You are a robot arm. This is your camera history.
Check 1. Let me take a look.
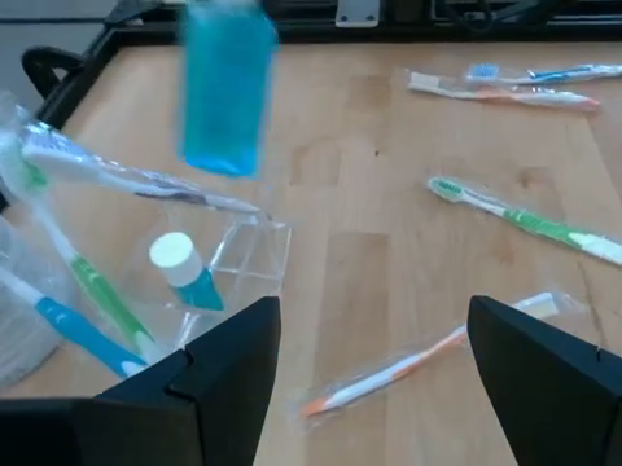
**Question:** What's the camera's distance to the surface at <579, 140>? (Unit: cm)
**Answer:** Close to 37.1 centimeters.

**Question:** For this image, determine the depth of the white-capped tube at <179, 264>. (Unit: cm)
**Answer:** Approximately 21.7 centimeters.

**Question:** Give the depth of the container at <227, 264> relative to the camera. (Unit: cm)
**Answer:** Looks like 33.2 centimeters.

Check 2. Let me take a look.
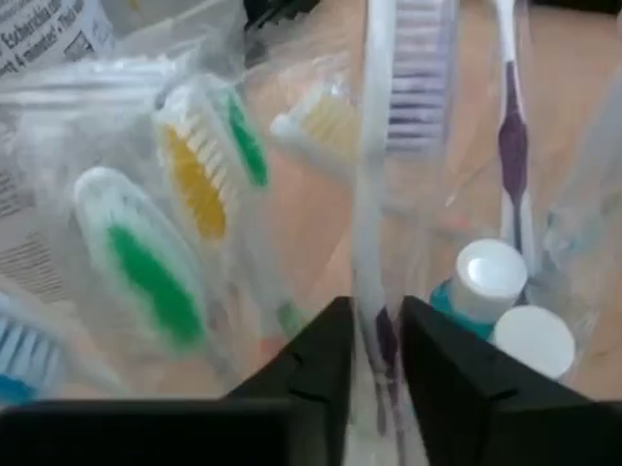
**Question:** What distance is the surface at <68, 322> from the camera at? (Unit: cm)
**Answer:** Depth: 18.8 centimeters.

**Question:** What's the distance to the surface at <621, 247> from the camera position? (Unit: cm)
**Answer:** 23.0 centimeters from the camera.

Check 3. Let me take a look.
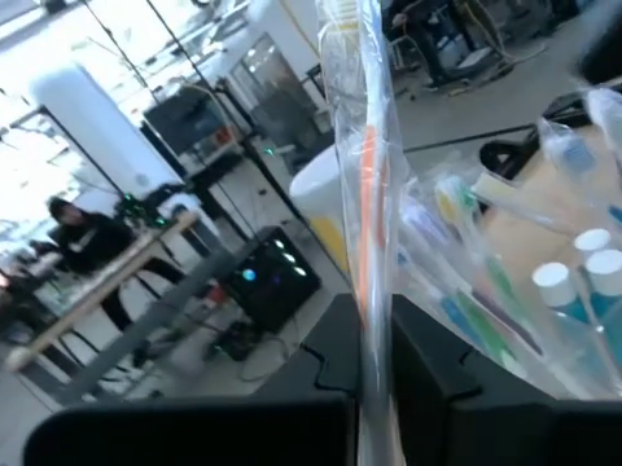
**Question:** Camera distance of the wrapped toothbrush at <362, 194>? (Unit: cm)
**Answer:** Estimated at 10.6 centimeters.

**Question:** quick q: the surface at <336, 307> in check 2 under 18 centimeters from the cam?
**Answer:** yes

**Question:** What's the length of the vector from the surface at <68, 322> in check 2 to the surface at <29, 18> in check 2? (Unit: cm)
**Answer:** roughly 12.6 centimeters

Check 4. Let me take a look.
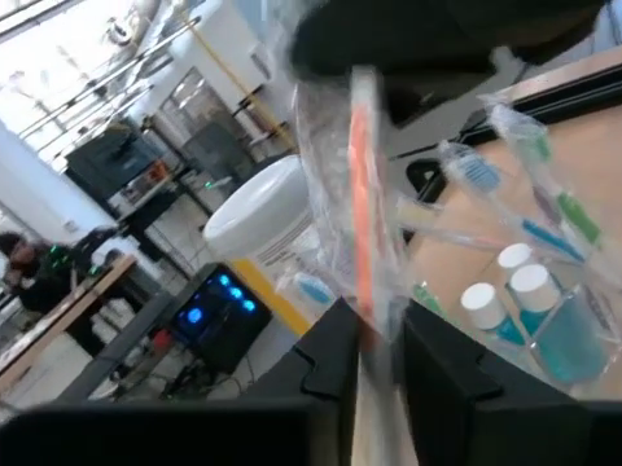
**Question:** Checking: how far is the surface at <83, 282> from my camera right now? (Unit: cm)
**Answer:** The camera is 255.6 centimeters from the surface at <83, 282>.

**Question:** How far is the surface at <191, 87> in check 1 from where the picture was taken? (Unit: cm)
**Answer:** Close to 16.5 centimeters.

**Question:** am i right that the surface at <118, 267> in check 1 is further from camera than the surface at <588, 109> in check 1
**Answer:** no

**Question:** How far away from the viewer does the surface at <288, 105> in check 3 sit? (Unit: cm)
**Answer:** Depth: 381.1 centimeters.

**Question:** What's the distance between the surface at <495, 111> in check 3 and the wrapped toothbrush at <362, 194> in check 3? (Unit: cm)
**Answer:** About 352.2 centimeters, straight-line.

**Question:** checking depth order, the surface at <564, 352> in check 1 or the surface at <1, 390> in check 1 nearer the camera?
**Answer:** That would be the surface at <564, 352> in check 1.

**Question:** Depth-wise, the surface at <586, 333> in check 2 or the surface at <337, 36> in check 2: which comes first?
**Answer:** Closer: the surface at <586, 333> in check 2

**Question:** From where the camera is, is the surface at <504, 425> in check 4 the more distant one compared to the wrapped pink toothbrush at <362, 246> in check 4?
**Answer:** no

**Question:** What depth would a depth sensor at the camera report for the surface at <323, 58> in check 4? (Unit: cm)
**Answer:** The depth is 10.4 centimeters.

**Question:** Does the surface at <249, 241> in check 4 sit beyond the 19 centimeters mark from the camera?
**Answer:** yes

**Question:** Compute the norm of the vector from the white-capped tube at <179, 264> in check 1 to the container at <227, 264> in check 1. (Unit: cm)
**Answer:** Approximately 11.5 centimeters.

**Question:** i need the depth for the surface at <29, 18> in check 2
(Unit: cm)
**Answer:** 11.2 centimeters.

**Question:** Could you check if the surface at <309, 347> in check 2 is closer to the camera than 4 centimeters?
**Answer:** no

